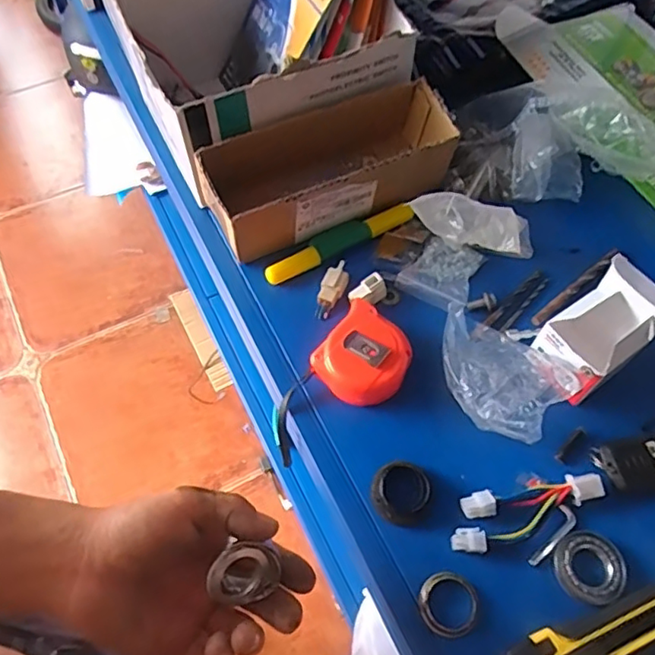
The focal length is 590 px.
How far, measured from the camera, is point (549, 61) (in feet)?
1.803

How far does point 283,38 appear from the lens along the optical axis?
1.765 ft

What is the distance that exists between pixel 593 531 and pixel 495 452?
0.080 m

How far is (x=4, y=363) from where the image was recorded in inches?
54.93

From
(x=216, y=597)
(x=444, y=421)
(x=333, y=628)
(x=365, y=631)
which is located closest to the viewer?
(x=216, y=597)

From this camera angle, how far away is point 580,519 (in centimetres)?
40.3

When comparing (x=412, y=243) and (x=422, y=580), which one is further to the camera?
(x=412, y=243)

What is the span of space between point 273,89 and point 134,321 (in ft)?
3.591

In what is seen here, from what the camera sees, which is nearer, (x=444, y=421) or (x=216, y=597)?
(x=216, y=597)

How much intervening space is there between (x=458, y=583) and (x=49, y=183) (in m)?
1.738

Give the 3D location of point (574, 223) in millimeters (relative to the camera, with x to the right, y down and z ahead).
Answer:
(216, -91, 516)

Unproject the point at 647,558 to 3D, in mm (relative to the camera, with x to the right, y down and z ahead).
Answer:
(211, 153, 390)

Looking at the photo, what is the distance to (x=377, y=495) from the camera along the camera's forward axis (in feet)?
1.348

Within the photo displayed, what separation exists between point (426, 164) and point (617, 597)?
13.75 inches

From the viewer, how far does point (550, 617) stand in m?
0.374

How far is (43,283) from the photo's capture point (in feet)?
5.052

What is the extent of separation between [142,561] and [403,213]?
35.1 cm

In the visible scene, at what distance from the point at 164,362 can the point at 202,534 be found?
1.109 meters

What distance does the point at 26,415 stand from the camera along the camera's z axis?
1.332m

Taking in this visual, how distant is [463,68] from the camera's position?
0.577 metres

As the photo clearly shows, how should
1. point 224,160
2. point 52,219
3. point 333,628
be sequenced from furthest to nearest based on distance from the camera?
point 52,219
point 333,628
point 224,160

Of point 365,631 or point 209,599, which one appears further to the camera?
point 365,631

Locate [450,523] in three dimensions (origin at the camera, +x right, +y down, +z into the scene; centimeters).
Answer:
(8.3, 13.3, 40.0)
